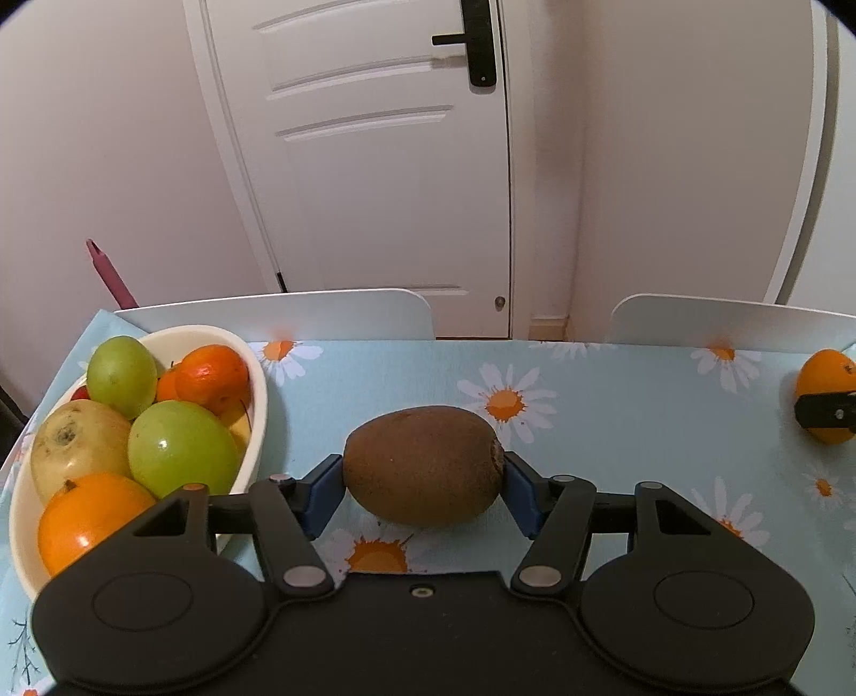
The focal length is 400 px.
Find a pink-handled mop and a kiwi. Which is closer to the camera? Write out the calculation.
Pink-handled mop: pixel (102, 264), depth: about 34.0 cm
Kiwi: pixel (426, 464), depth: about 12.7 cm
Depths: 12.7 < 34.0
Closer to the camera: kiwi
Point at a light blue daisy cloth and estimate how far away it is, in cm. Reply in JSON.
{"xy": [702, 421], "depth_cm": 17.6}
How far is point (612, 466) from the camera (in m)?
0.169
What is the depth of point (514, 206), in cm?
101.7
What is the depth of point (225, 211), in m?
1.040
